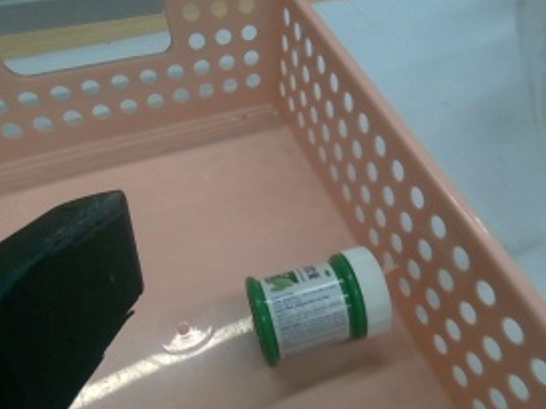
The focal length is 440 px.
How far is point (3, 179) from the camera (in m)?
0.235
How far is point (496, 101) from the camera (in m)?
0.311
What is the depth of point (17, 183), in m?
0.235
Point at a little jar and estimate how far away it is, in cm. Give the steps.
Location: (318, 303)
Edges: (253, 324), (386, 286)
Apparent size = √((386 − 253)² + (324 − 286)²) = 138 px
Physical size ≈ 5.6 cm
Distance from the camera = focal length × physical size / apparent size = 440 × 5.6 / 138 = 17.9 cm
